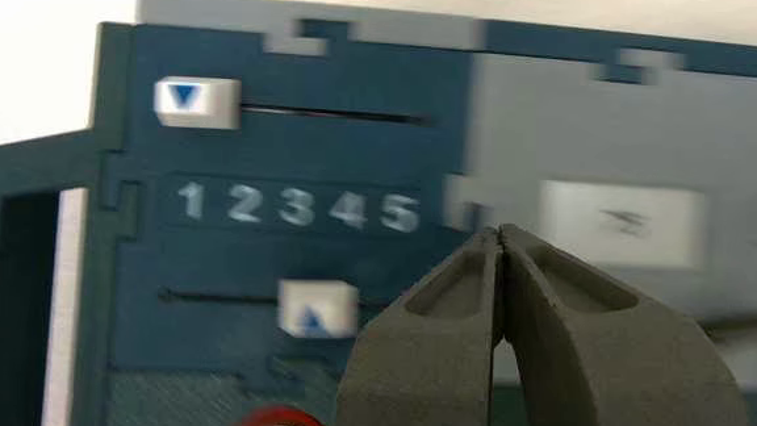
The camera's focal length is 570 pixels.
Looking through the camera, how would the twin slider knob at pixel <318, 309> have to move, left/right, up/down and forward/back, to end up at the top slider at pixel <197, 100>? (in cm) Positive means right and down and forward. -3.2, -5.7, -0.3
Is the top slider less than 3 cm wide? (yes/no) yes
In terms of width, is the twin slider knob smaller than 1 cm? (yes/no) no
